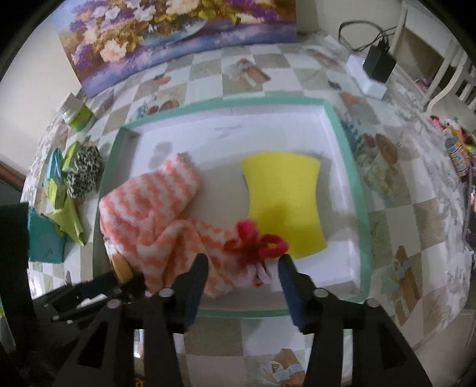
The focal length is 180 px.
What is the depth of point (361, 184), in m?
0.18
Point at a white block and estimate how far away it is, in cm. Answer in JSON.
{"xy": [371, 87], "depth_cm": 21.1}
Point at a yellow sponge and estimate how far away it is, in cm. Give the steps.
Location: (281, 180)
Opposite edges: (249, 207), (316, 202)
Span in the image = √((316 - 249)² + (207 - 202)²) = 67 px
True span ≈ 5.9 cm
Depth = focal length × true span / span in the image = 180 × 5.9 / 67 = 15.9 cm
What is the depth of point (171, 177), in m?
0.19
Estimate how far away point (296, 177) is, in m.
0.16
